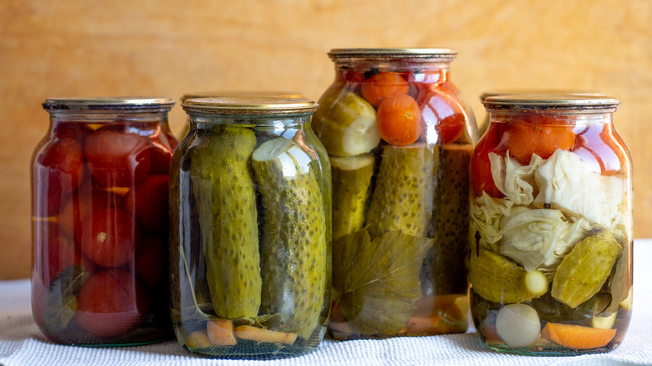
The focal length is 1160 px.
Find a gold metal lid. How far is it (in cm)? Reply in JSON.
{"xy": [250, 105], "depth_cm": 74.8}
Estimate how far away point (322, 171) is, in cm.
78.2
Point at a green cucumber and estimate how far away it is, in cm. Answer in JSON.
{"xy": [292, 236], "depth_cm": 75.9}
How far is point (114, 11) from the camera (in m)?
1.064
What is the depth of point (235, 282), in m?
0.755
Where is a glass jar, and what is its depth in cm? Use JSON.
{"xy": [398, 194], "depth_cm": 81.1}
